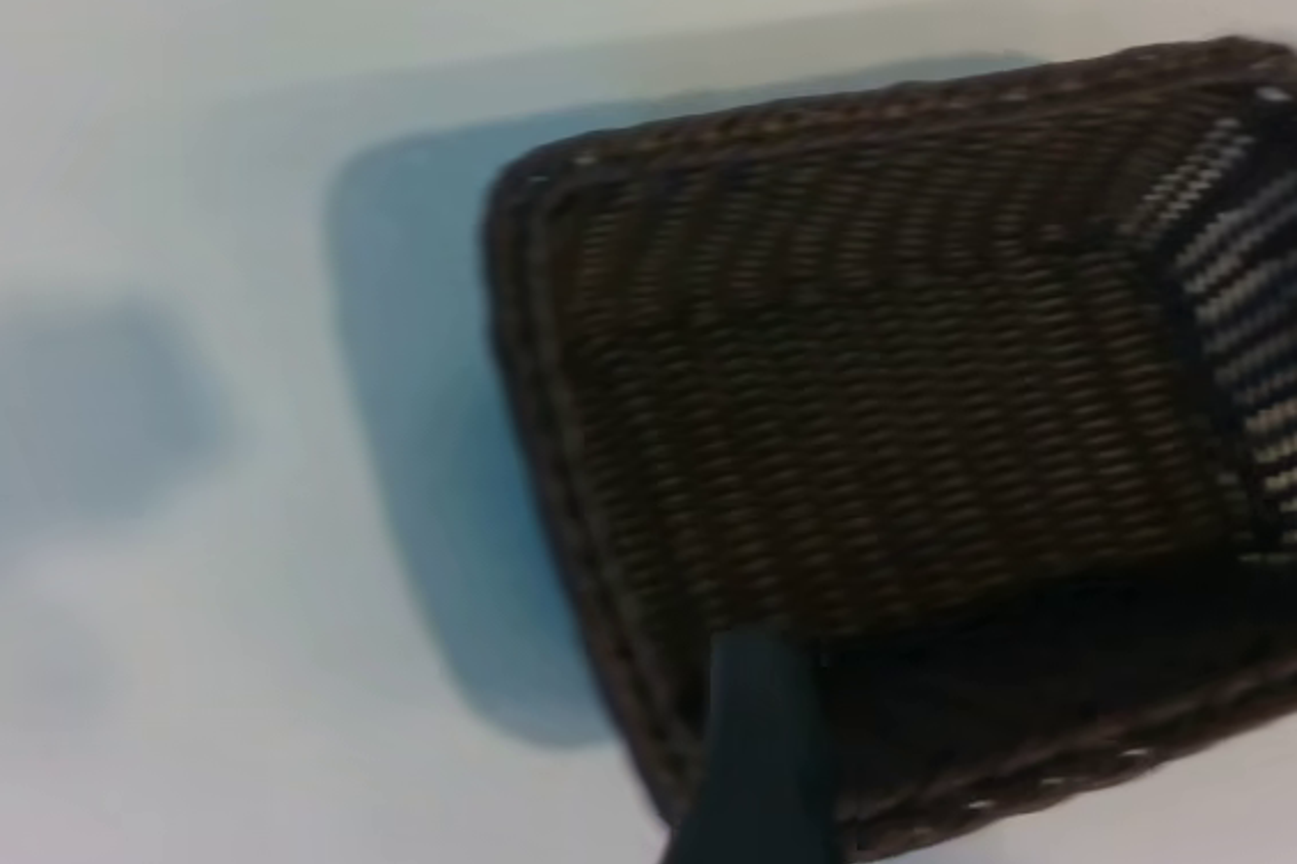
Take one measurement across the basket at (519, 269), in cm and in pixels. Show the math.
True size ≈ 22.3 cm
Opposite edges: (877, 91), (986, 823)
Apparent size = √((986 - 877)² + (823 - 91)²) = 740 px
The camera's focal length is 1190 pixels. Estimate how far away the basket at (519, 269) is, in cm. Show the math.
Depth = focal length · true size / apparent size = 1190 · 22.3 / 740 = 35.9 cm
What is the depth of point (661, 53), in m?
0.485
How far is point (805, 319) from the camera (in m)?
0.447
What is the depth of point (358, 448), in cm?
38.3
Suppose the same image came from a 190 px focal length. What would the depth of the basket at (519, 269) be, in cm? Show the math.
Depth = focal length · true size / apparent size = 190 · 22.3 / 740 = 5.7 cm
